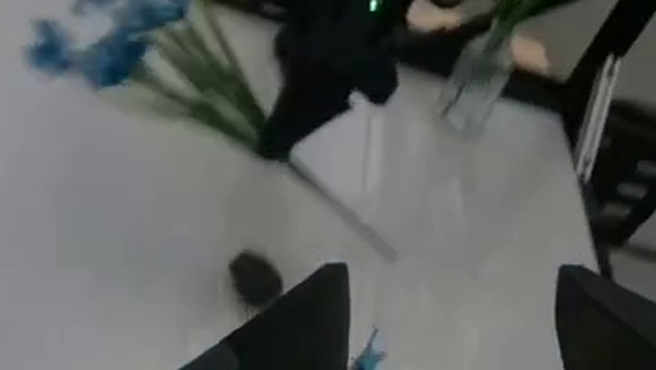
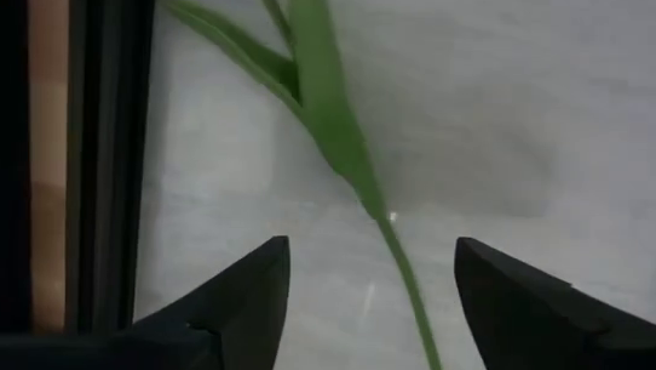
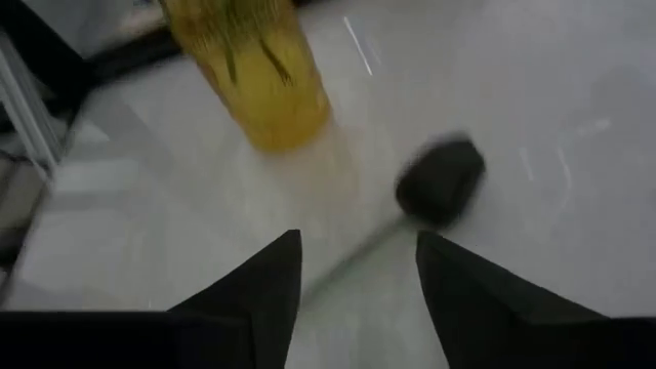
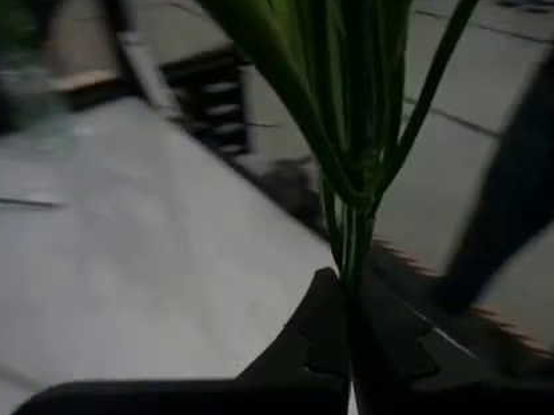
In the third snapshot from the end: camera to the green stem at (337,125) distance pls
15.2 cm
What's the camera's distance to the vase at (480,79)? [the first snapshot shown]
67.1 cm
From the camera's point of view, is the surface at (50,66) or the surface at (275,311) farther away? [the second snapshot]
the surface at (50,66)
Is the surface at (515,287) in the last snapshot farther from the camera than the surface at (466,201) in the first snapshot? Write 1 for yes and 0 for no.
1
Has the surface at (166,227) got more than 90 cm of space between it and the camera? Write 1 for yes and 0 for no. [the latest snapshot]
0
